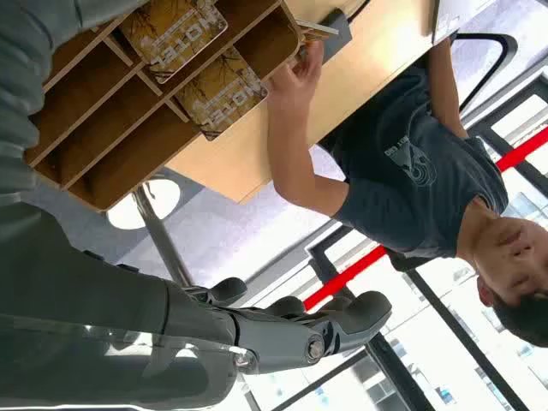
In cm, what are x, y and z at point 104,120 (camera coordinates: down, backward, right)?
(-6.1, -26.3, -12.3)

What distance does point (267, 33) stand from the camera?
0.259 meters

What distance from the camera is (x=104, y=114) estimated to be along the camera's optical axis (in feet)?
0.864

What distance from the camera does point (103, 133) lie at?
0.261 meters

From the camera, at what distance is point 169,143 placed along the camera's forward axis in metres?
0.276

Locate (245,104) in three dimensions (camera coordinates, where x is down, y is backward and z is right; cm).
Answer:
(-6.9, -25.3, -2.0)

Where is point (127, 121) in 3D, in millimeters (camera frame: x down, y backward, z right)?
(-59, -255, -103)

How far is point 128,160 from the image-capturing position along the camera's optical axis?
28.6 cm

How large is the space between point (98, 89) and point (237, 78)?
0.299ft

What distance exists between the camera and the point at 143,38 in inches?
8.86

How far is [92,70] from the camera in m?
0.242

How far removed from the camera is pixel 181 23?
21.8cm

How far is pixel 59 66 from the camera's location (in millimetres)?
216
